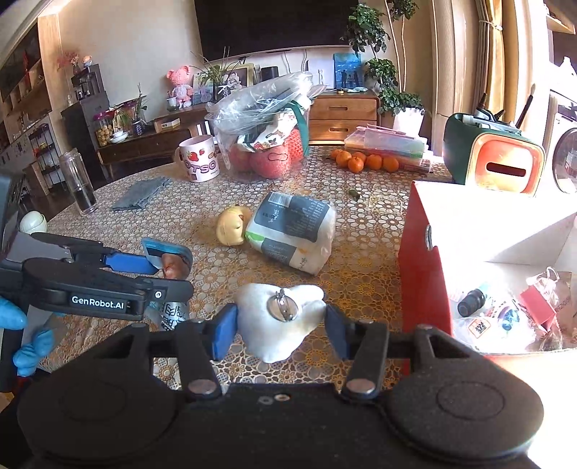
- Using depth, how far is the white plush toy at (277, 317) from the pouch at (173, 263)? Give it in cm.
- 13.4 cm
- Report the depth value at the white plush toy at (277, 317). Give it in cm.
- 13.3 cm
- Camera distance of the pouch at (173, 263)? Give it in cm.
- 22.5 cm
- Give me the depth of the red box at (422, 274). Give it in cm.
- 20.9 cm
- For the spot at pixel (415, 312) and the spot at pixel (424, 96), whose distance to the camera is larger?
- the spot at pixel (424, 96)
